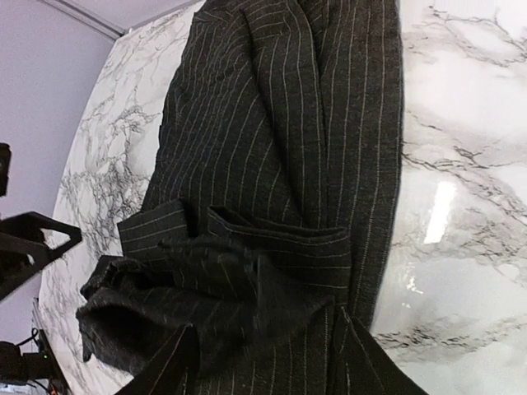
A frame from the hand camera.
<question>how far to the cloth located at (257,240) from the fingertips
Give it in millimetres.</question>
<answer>70 mm</answer>
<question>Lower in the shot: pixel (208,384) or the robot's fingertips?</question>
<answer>pixel (208,384)</answer>
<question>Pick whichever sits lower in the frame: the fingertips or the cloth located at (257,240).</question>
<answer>the fingertips</answer>
